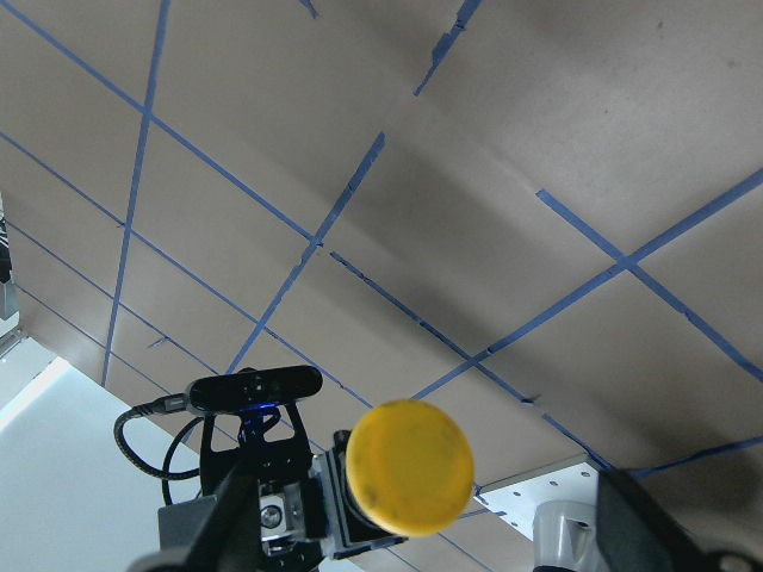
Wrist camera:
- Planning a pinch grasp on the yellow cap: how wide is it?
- around 3.8 centimeters
